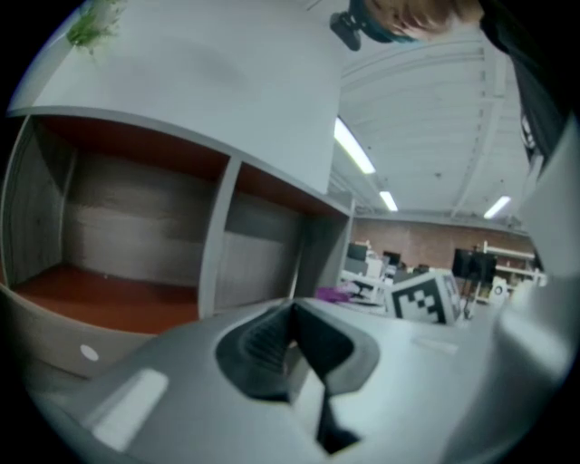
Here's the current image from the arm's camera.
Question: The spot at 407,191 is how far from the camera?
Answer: about 2710 mm

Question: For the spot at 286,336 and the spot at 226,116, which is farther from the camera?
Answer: the spot at 226,116

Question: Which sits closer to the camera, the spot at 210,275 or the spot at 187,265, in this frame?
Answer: the spot at 210,275

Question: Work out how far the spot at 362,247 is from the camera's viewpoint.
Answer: about 2140 mm

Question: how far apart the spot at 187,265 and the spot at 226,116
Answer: about 310 mm

